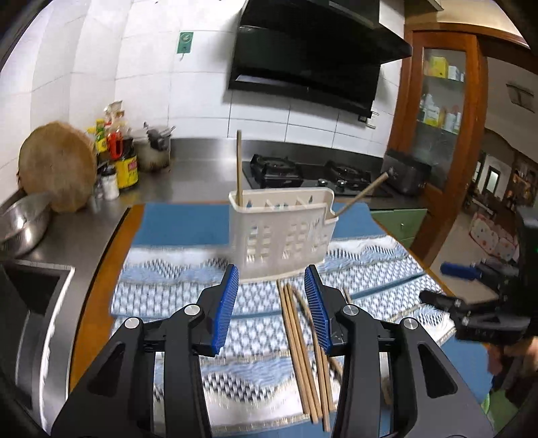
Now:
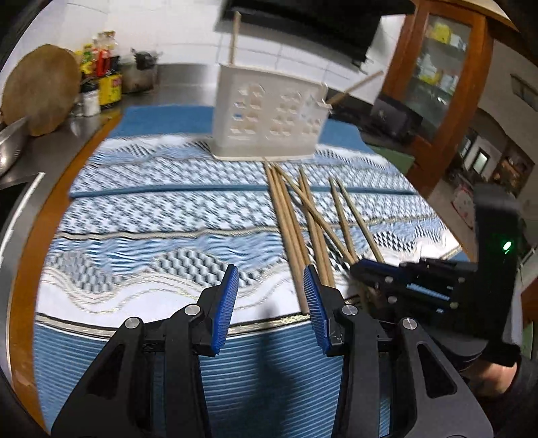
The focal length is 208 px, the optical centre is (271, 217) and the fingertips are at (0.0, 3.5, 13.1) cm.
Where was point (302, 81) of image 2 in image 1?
[307, 210]
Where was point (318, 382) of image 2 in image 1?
out of view
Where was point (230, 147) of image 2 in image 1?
[247, 271]
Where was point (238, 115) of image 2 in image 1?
[251, 248]
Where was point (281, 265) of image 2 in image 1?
[290, 381]
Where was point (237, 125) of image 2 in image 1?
[252, 255]
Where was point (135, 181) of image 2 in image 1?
[167, 309]
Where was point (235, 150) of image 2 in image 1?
[252, 273]
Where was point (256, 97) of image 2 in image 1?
[266, 233]
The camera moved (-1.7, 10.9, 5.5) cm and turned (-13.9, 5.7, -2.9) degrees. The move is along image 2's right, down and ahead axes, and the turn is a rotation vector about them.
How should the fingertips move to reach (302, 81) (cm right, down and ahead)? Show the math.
Match in image 1: (307, 210)
Lens distortion: too large to triangulate
Depth by eye ≈ 24.7 cm
Right of the camera ≈ 4.5 cm
Down from the camera ≈ -19.5 cm
From the fingertips = (right, down, depth) - fingertips = (4.5, -19.5, 24.7) - (0.0, 3.5, 13.1) = (4.5, -23.0, 11.6) cm
Would the fingertips close on that exact spot? no
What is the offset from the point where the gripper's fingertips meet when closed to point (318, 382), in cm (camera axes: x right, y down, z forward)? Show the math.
Match in image 1: out of view, so can't triangulate
Depth by eye ≈ 11.9 cm
Right of the camera ≈ 3.7 cm
Down from the camera ≈ 12.7 cm
From the fingertips = (right, down, depth) - fingertips = (3.7, 12.7, 11.9) - (0.0, 3.5, 13.1) = (3.7, 9.2, -1.2) cm
Would the fingertips close on that exact spot? no
